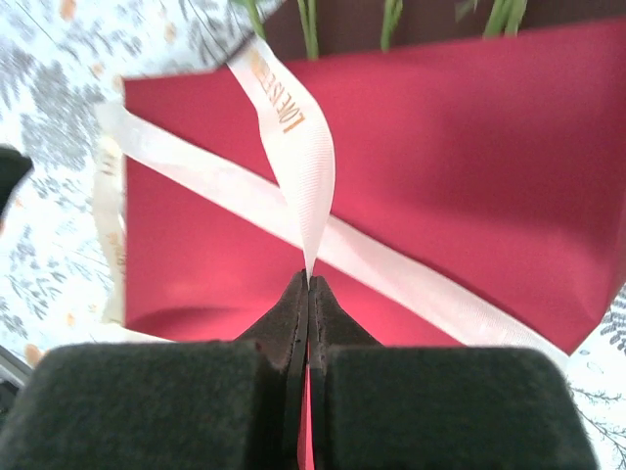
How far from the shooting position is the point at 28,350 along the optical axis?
1.424ft

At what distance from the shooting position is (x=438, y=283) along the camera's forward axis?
195mm

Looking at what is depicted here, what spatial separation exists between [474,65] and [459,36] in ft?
0.176

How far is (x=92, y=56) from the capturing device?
1.128ft

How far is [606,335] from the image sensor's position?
20.3 centimetres

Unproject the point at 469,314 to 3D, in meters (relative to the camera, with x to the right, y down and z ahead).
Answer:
(0.078, 0.041, 0.193)

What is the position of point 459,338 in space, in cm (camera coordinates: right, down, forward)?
(7.5, 5.4, 19.8)

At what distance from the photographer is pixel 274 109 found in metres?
0.187

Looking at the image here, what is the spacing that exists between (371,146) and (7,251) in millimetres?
453

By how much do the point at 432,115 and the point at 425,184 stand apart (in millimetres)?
32

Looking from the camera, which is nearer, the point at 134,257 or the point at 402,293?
the point at 402,293

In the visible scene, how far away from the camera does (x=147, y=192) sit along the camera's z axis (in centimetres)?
23.3

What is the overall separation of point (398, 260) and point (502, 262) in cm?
4.9

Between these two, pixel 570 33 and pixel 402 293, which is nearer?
pixel 570 33

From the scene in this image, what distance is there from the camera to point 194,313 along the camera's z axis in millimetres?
227

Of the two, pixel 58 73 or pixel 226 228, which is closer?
pixel 226 228

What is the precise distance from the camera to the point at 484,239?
18.3 centimetres
